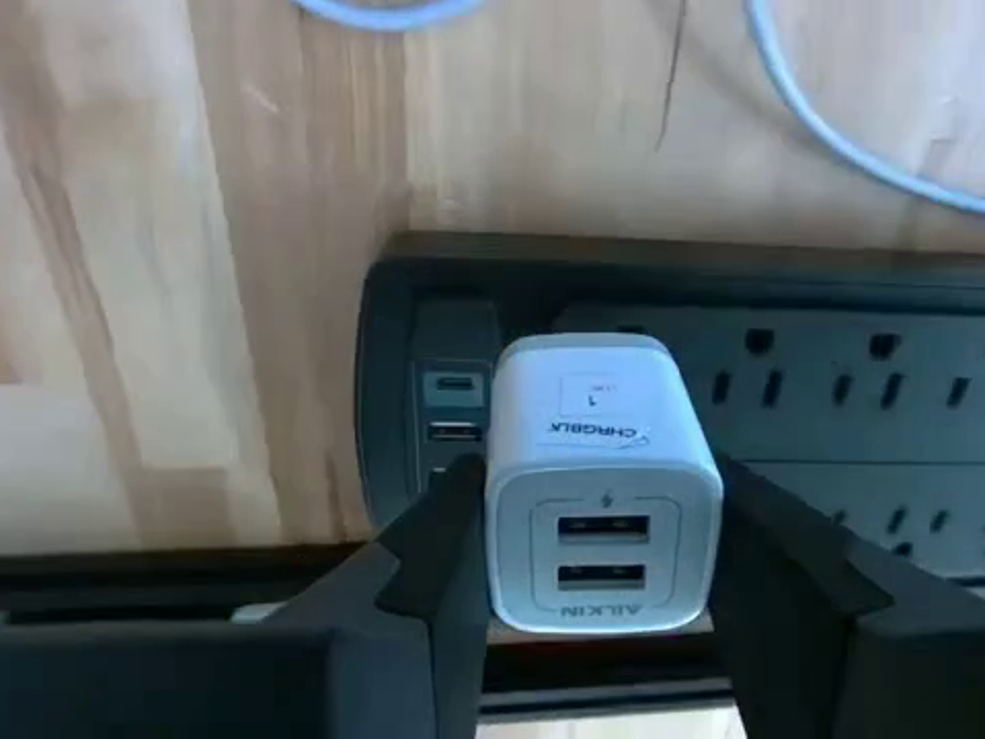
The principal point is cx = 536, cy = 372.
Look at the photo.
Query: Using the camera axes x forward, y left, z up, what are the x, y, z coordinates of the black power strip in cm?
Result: (16.7, -10.3, -1.0)
